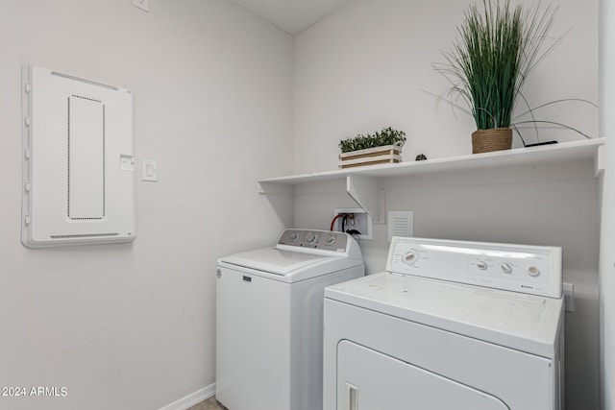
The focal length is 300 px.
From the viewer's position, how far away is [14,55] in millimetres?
1190

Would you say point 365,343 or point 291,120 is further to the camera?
point 291,120

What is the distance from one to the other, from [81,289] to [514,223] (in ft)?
6.51

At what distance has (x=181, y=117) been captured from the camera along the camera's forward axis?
169cm

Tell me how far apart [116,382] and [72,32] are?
165cm

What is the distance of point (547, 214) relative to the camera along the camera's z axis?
1.25m

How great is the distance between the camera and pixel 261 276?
4.73 feet

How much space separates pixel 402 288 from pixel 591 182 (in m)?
0.84

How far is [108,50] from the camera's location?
143 centimetres

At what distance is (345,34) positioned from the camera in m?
2.01

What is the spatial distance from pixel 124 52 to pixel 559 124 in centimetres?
203

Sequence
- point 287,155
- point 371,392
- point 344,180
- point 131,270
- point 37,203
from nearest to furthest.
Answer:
point 371,392, point 37,203, point 131,270, point 344,180, point 287,155

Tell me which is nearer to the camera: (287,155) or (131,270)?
(131,270)

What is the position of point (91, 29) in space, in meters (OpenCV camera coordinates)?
(-1.01, -0.82, 1.38)

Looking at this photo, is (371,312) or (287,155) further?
(287,155)

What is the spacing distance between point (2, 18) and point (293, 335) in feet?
5.75

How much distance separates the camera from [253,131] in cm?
207

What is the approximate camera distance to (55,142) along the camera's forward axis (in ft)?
4.12

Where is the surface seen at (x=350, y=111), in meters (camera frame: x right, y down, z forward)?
(0.29, -0.62, 1.98)

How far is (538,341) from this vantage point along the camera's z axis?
72 cm

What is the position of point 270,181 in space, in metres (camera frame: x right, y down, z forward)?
(-0.26, -0.16, 2.09)

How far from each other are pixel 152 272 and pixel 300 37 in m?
1.99

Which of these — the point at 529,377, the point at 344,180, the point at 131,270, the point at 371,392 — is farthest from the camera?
the point at 344,180
